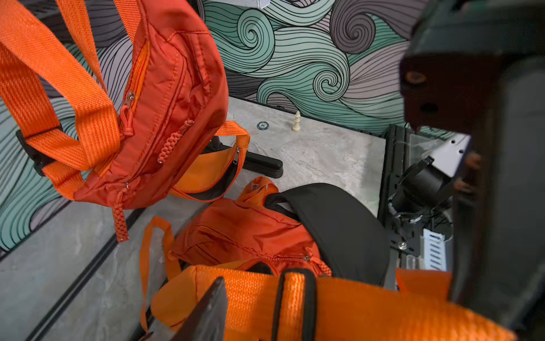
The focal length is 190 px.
in the picture how much farther away point (351,148) is than point (459,320)
Answer in centimeters.
53.1
the depth at point (68,251) (centimeters)?
41.2
Give the depth of the chip near (261,126) relative to the camera. Answer in centimeters.
65.1
distance from camera to point (348,110) (centimeters)?
67.2
Compute the depth of point (198,67) in camera coordinates. Answer in centimeters.
22.6
How far do you reckon the chip near (261,126) is from point (348,110) (centimeters)?
31.2
Find the depth of point (318,192). Answer in centimeters.
45.4
